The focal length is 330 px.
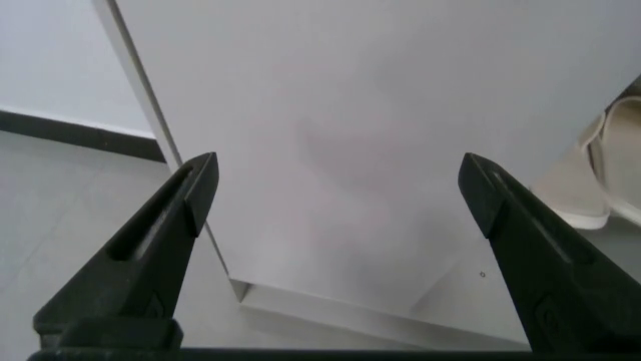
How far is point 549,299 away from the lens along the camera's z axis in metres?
0.078

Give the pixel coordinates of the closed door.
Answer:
(331, 119)

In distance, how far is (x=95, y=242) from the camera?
544 mm

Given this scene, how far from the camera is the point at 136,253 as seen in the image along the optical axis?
0.081m
